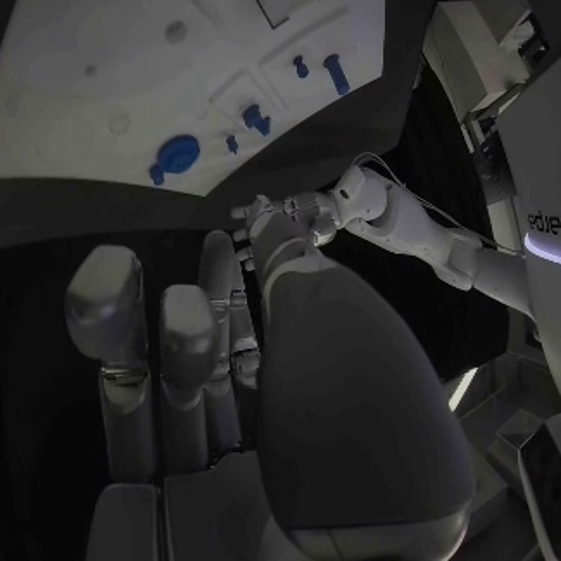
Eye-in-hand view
Which would the camera see as farther away: the point at (458,296) or the point at (270,111)?
the point at (458,296)
Between the point at (138,142) and the point at (306,133), how much farther out is the latter? In centimeters, please.
approximately 17.8 cm
Am I right that the point at (453,327) is closer to the camera than the point at (194,218), or not?
no
How far away from the viewer does the point at (118,138) sit? In centimeters, please.
approximately 21.5 cm
Between the point at (194,218) and the point at (138,142), how far is it? In centimeters, please.
approximately 29.8 cm
